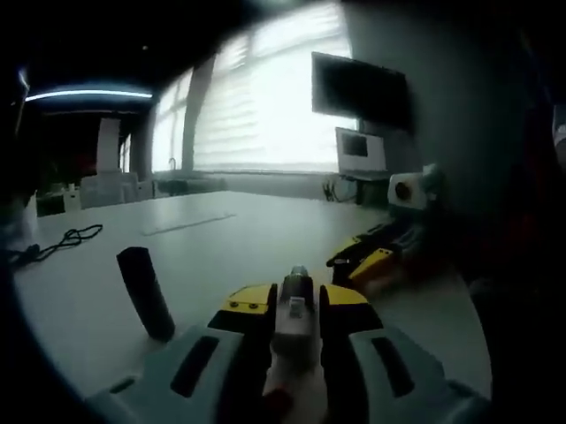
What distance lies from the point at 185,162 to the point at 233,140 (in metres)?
1.076

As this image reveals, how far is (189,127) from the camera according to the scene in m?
2.235

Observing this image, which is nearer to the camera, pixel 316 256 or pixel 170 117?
pixel 316 256

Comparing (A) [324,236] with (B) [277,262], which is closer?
(B) [277,262]

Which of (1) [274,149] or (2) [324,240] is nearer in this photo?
(2) [324,240]

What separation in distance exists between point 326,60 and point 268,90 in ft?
2.861

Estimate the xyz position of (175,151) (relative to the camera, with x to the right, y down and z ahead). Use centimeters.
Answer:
(-181.9, -82.1, 250.5)

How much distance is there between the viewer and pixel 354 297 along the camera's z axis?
89mm

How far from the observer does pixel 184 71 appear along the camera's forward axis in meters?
2.377

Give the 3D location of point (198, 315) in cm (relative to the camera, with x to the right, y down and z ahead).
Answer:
(-9.0, 11.2, 14.5)

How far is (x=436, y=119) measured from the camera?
785mm

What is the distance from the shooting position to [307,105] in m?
1.314

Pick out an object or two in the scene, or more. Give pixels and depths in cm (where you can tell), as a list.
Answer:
- dark tube (146,291): 9.5 cm
- white desk (239,238): 37.2 cm
- black cable (65,242)
- dark screen (361,88): 80.9 cm

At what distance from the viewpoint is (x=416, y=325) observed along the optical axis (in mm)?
121

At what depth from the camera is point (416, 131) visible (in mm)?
880

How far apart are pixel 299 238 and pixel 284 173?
1.125 m

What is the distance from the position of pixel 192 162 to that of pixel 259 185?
1.258 meters

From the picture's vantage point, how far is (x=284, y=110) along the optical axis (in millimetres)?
1426
